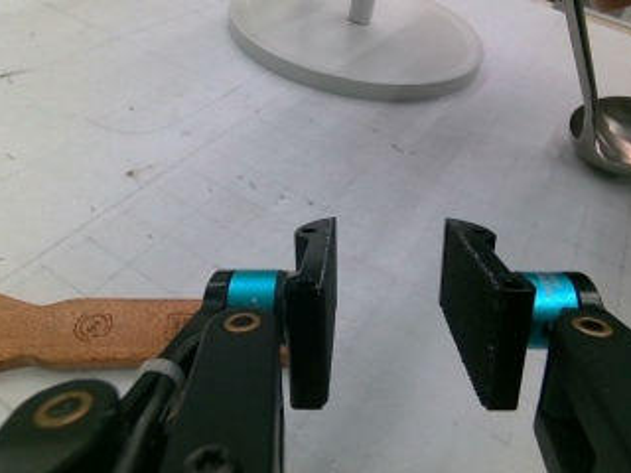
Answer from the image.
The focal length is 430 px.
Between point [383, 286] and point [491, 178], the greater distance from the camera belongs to point [491, 178].
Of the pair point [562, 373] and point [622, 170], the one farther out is point [622, 170].
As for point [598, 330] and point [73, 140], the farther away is point [73, 140].
